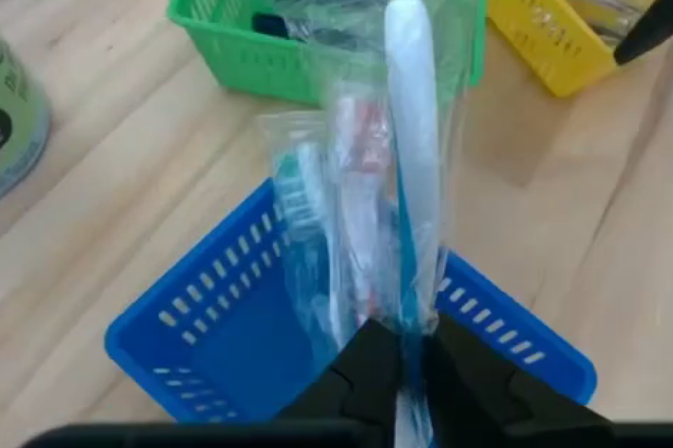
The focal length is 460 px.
The blue basket near [207, 341] — how much sideways and how much up or down to line up? -> left by 8.5 cm, down by 5.6 cm
Is the gripper going to be short of the blue basket near [207, 341] even after moving 14 cm in the direction it points? Write 1 for yes and 0 for no. -> 0
